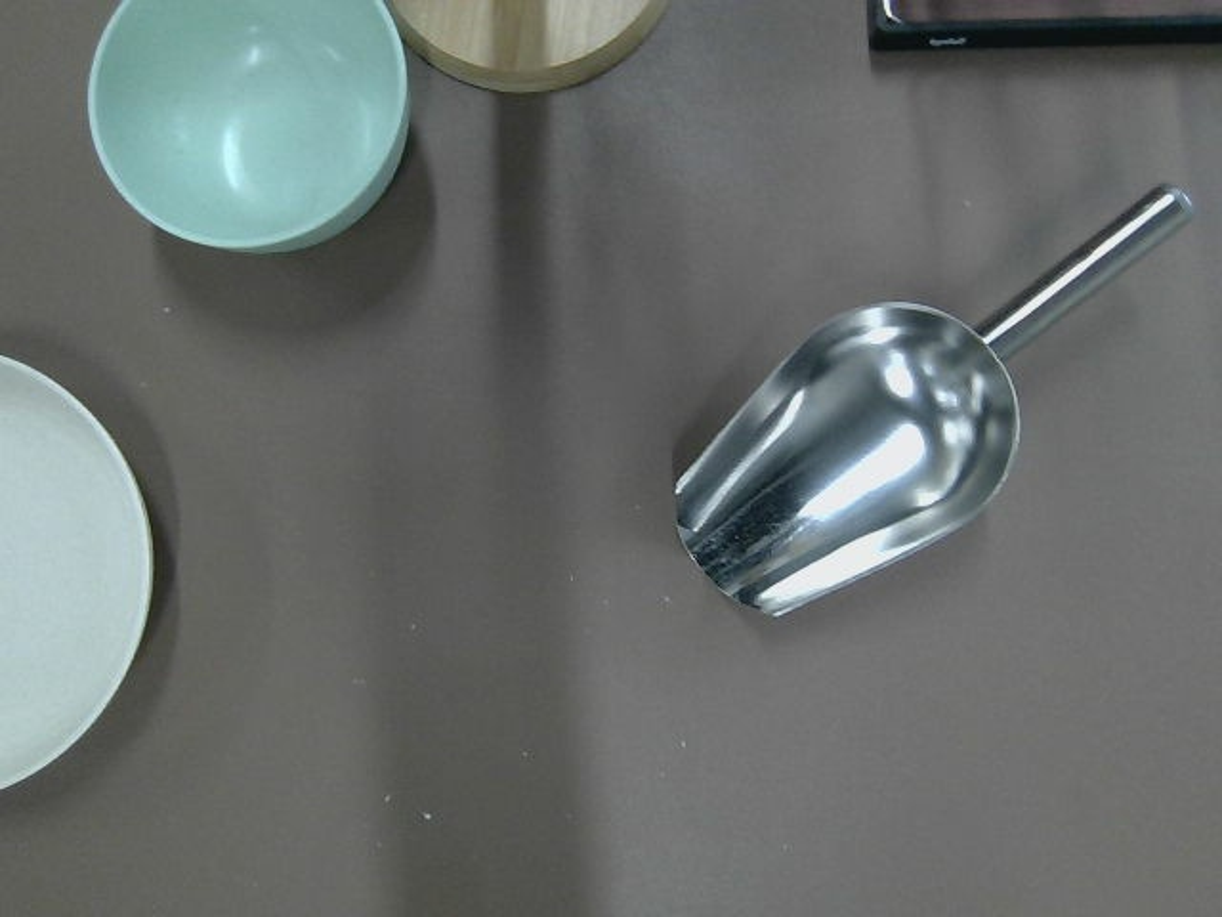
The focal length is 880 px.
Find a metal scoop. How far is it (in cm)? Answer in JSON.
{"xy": [860, 478], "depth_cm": 36.8}
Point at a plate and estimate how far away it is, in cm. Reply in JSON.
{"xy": [50, 574], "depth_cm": 40.8}
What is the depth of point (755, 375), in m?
0.401
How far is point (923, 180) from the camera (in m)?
0.404
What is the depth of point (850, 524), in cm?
36.9
